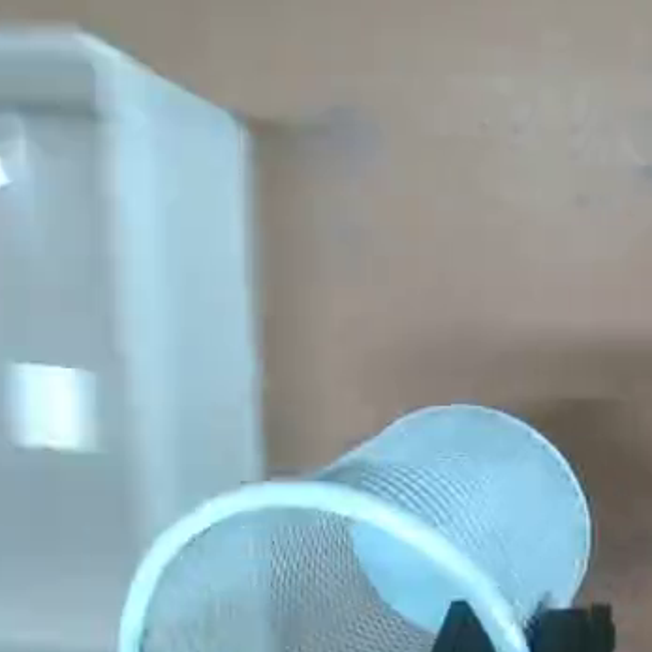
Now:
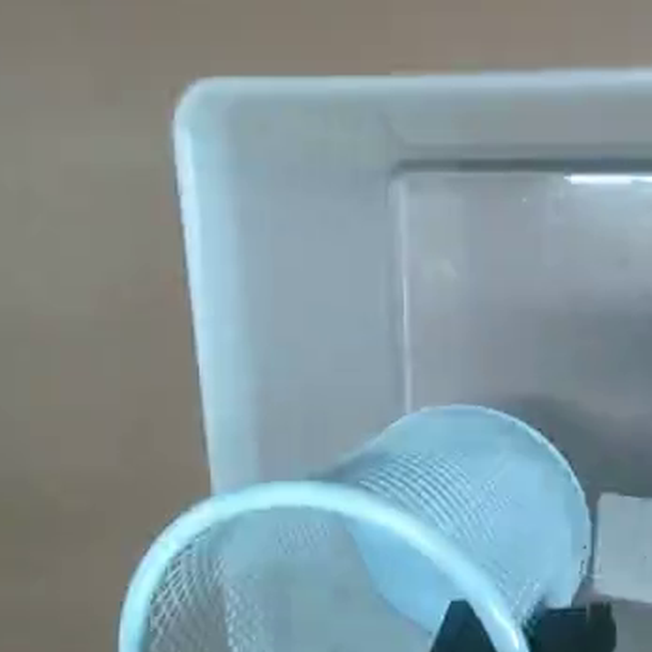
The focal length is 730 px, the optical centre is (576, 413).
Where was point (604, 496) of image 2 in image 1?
[20, 368]
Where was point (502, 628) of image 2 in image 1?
moved
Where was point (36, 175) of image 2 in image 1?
out of view
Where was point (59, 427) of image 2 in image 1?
out of view
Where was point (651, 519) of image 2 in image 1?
[57, 384]
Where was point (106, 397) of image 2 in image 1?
out of view
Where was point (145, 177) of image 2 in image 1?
out of view
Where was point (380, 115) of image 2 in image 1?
out of view
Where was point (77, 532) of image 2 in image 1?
out of view
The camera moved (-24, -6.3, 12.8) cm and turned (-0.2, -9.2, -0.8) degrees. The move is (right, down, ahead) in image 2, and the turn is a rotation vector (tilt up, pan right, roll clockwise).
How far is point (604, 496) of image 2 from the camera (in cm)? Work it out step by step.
Same point in image 1: (20, 368)
Lens distortion: too large to triangulate
Depth ≈ 29.5 cm
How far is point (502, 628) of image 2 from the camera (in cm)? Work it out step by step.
Same point in image 1: it moved, so can't triangulate
Depth ≈ 12.7 cm
